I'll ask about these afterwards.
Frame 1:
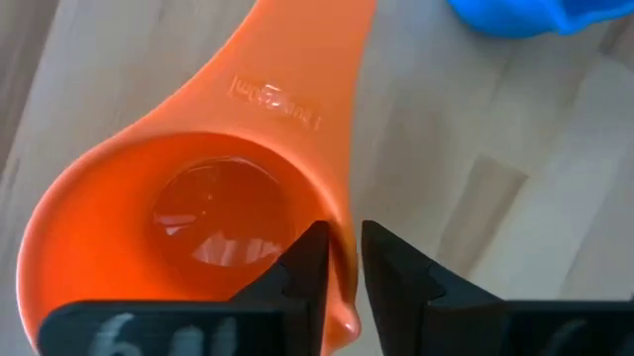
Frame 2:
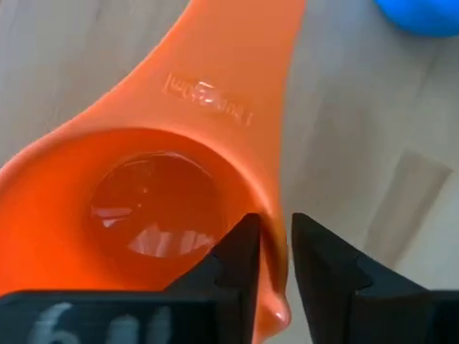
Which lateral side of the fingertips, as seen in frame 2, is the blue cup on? right
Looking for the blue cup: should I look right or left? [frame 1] right
